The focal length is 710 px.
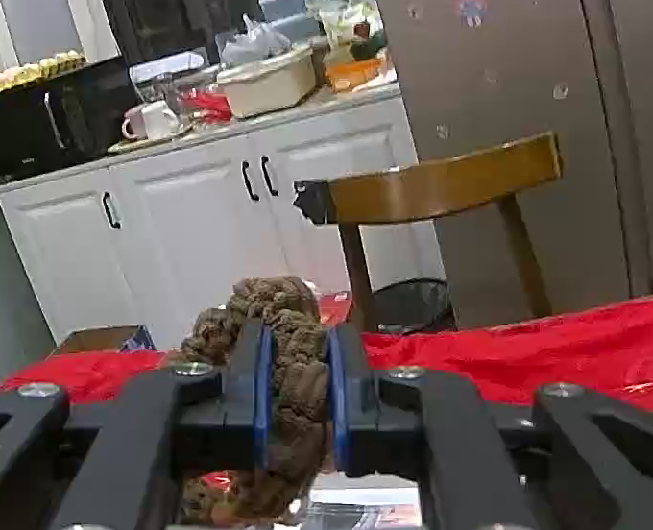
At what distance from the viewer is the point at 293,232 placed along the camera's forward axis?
6.493 ft

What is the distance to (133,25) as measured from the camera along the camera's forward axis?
2.34m

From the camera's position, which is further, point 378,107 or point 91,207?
point 91,207

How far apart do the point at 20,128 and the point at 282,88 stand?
32.84 inches

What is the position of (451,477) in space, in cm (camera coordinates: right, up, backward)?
(1.3, -2.2, -7.2)

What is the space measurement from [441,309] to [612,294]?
1.391 feet

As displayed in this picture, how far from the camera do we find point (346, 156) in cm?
186.7

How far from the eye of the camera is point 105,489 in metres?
0.07

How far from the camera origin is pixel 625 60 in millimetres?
1288

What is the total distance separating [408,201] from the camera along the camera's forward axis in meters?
1.18

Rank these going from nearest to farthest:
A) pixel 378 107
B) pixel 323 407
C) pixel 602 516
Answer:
pixel 602 516 → pixel 323 407 → pixel 378 107

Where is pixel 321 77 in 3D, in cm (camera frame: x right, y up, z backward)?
(-1.4, 54.5, -203.5)

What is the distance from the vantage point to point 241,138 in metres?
1.91

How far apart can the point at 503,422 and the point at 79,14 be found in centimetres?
249.1

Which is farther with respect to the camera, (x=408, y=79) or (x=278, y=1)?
(x=278, y=1)

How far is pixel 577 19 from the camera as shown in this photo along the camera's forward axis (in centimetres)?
127.7

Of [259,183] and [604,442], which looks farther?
[259,183]

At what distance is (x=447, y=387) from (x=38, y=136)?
216.5 cm

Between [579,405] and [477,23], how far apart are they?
1352 mm

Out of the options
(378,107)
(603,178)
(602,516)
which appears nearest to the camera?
(602,516)

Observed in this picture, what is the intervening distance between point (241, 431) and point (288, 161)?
1.84 meters

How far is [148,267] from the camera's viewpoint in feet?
6.97

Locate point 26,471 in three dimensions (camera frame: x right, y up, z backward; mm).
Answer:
(-33, -24, -74)
